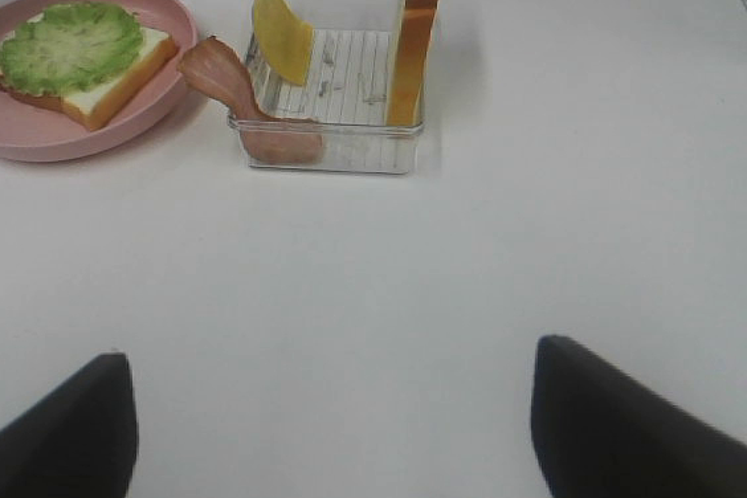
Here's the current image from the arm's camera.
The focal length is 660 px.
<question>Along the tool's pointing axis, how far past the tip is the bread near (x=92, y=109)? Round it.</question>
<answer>39 cm</answer>
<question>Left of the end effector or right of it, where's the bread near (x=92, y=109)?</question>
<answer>left</answer>
